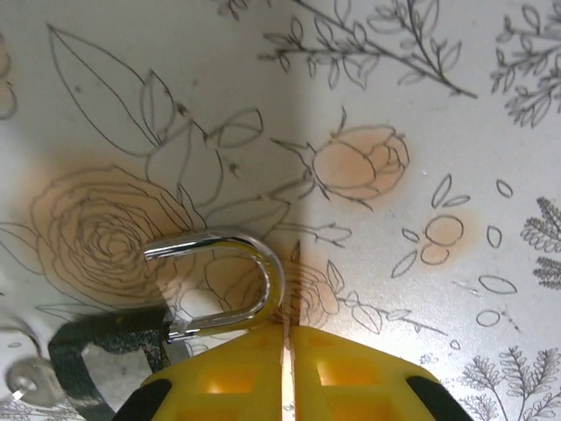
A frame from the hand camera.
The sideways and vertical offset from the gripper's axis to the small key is 7.4 centimetres to the left and 1.3 centimetres down.
